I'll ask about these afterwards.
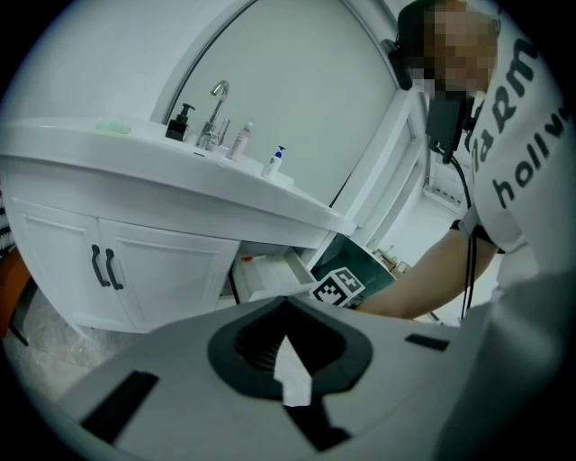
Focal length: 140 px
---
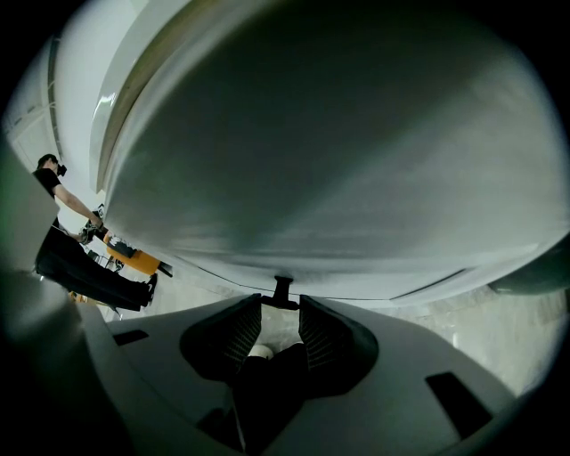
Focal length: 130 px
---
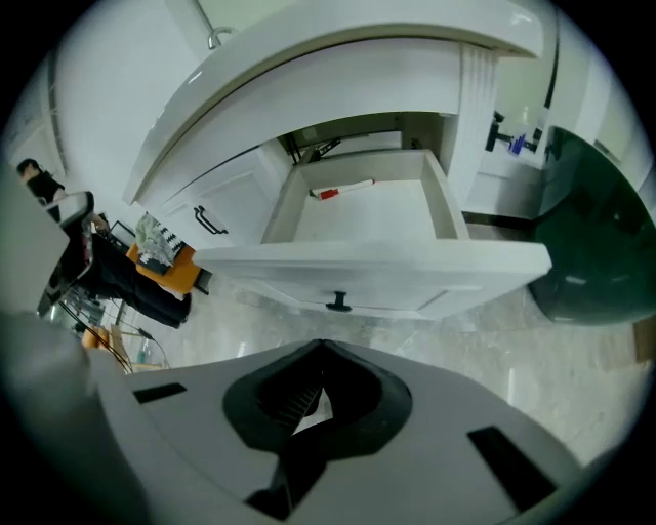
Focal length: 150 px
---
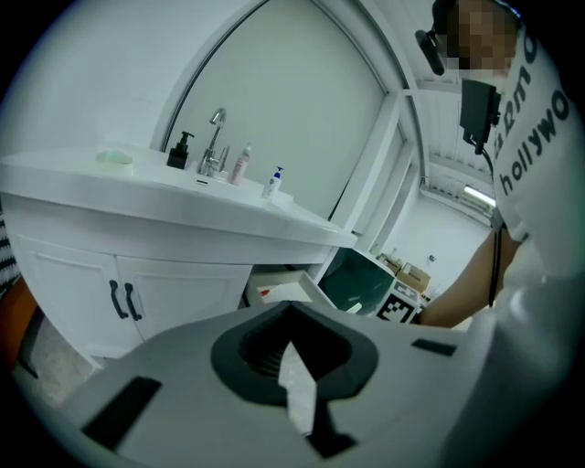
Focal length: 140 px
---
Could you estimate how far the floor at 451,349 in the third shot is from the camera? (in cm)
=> 47.3
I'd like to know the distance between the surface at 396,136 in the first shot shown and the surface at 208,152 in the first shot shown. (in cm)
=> 183.3
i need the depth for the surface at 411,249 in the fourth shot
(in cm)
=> 305.3
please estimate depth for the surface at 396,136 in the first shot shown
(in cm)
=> 109.3
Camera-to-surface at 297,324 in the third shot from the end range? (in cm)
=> 49.3
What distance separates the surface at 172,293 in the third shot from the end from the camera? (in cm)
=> 82.5
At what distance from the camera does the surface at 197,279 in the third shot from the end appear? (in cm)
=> 81.2
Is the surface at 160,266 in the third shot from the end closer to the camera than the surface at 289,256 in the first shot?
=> No.
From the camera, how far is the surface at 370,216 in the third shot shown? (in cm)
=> 25.2
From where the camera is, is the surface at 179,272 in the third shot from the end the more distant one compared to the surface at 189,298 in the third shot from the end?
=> Yes.
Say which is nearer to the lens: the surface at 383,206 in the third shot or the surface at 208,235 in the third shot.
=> surface at 383,206 in the third shot
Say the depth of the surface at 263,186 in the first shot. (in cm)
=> 21.2
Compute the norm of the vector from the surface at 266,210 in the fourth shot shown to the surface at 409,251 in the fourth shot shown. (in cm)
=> 436.0
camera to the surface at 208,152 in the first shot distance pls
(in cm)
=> 44.6
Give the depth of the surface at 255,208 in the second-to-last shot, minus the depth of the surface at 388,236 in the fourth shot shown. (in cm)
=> -222.5
